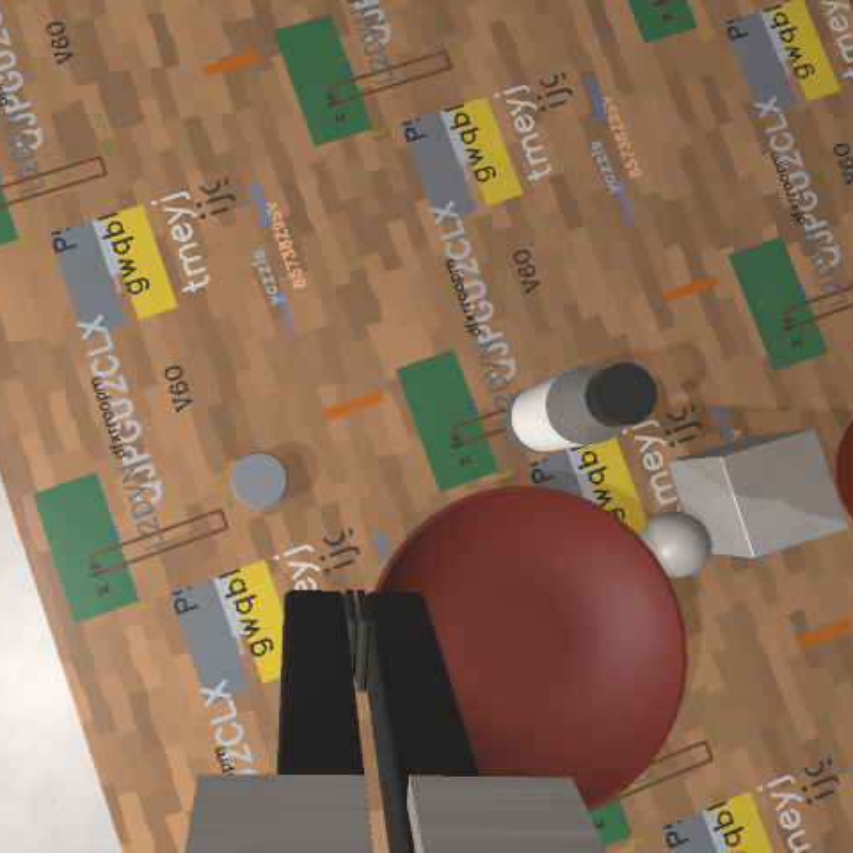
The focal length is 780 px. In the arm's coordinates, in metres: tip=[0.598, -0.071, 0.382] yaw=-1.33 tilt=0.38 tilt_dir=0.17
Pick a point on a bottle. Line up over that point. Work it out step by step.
Bottle: at (580, 407)
Spot straight below the gripper: (301, 543)
Gap right in the image ≈ 0.133 m
Gap up in the image ≈ 0.076 m
Image right, in the arm's axes = (cos(yaw), sin(yaw)) = (cos(-1.33), sin(-1.33)) = (0.238, -0.971)
Image up, in the arm's axes = (-sin(yaw), cos(yaw)) = (0.971, 0.238)
Move = gap right · image right + gap up · image up = 0.133 · (0.238, -0.971) + 0.076 · (0.971, 0.238) = (0.105, -0.111) m
New position = tip + move = (0.598, -0.071) + (0.105, -0.111) = (0.703, -0.182) m
Distance to move = √(0.105² + (-0.111)²) = 0.153 m
Lined up already (within 0.02 m)? 0.153 ≥ 0.02, so no
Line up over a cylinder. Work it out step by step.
Cylinder: at (260, 480)
Spot straight below the gripper: (301, 543)
Gap right in the image ≈ -0.026 m
Gap up in the image ≈ 0.038 m
Image right, in the arm's axes = (cos(yaw), sin(yaw)) = (cos(-1.33), sin(-1.33)) = (0.238, -0.971)
Image up, in the arm's axes = (-sin(yaw), cos(yaw)) = (0.971, 0.238)
Move = gap right · image right + gap up · image up = -0.026 · (0.238, -0.971) + 0.038 · (0.971, 0.238) = (0.031, 0.034) m
New position = tip + move = (0.598, -0.071) + (0.031, 0.034) = (0.629, -0.037) m
Distance to move = √(0.031² + 0.034²) = 0.046 m
Lined up already (within 0.02 m)? 0.046 ≥ 0.02, so no
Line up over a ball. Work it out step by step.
Ball: at (677, 542)
Spot straight below the gripper: (301, 543)
Gap right in the image ≈ 0.219 m
Gap up in the image ≈ 0.007 m
Image right, in the arm's axes = (cos(yaw), sin(yaw)) = (cos(-1.33), sin(-1.33)) = (0.238, -0.971)
Image up, in the arm's axes = (-sin(yaw), cos(yaw)) = (0.971, 0.238)
Move = gap right · image right + gap up · image up = 0.219 · (0.238, -0.971) + 0.007 · (0.971, 0.238) = (0.059, -0.211) m
New position = tip + move = (0.598, -0.071) + (0.059, -0.211) = (0.657, -0.282) m
Distance to move = √(0.059² + (-0.211)²) = 0.219 m
Lined up already (within 0.02 m)? 0.219 ≥ 0.02, so no
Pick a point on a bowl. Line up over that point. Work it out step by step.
Bowl: at (550, 635)
Spot straight below the gripper: (301, 543)
Gap right in the image ≈ 0.155 m
Gap up in the image ≈ -0.052 m
Image right, in the arm's axes = (cos(yaw), sin(yaw)) = (cos(-1.33), sin(-1.33)) = (0.238, -0.971)
Image up, in the arm's axes = (-sin(yaw), cos(yaw)) = (0.971, 0.238)
Move = gap right · image right + gap up · image up = 0.155 · (0.238, -0.971) + (-0.052) · (0.971, 0.238) = (-0.014, -0.163) m
New position = tip + move = (0.598, -0.071) + (-0.014, -0.163) = (0.584, -0.234) m
Distance to move = √((-0.014)² + (-0.163)²) = 0.164 m
Lined up already (within 0.02 m)? 0.164 ≥ 0.02, so no
